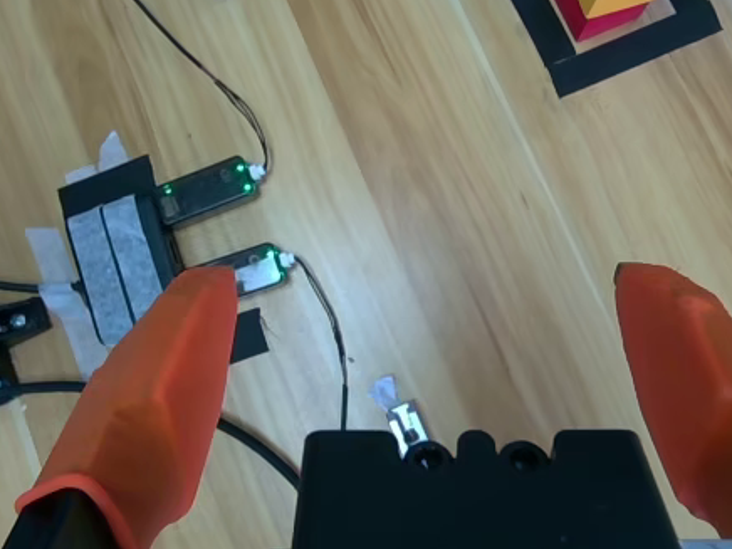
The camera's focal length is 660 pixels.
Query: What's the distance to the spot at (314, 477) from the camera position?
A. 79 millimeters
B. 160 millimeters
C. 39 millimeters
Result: A
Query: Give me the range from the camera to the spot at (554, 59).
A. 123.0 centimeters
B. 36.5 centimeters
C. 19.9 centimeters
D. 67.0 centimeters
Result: B
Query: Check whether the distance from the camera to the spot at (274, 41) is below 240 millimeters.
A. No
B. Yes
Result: A
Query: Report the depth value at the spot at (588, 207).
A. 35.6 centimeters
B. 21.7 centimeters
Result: A
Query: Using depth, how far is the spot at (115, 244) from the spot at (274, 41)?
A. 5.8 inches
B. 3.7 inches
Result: A
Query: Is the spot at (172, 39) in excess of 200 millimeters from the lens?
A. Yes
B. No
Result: A
